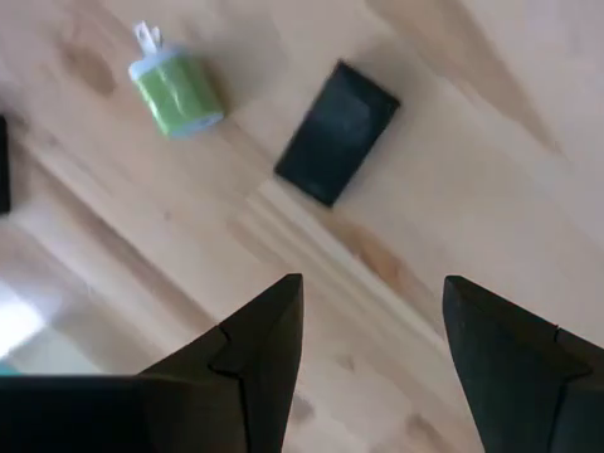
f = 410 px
Q: How far away does the black block @ (336, 132) sit from the point where this was shot (millimeters)? A rough figure will do.
A: 187
Q: Which sits in front relative to the camera, pixel (113, 136) or pixel (381, 89)?
A: pixel (381, 89)
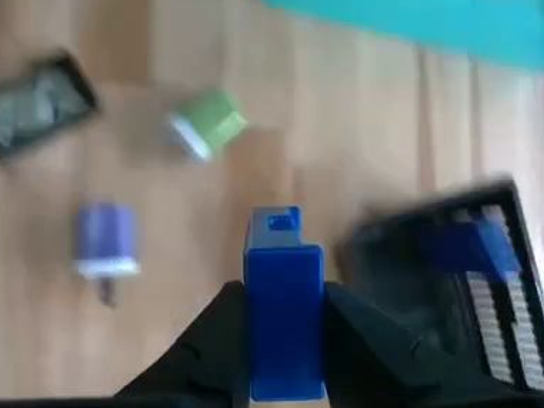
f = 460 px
Q: How far away does pixel (384, 124) sit from the point where this was shot (millimeters)? A rough figure will do.
A: 316
Q: Which sits in front relative to the camera, pixel (2, 93) or the blue block @ (283, 303)?
A: blue block @ (283, 303)
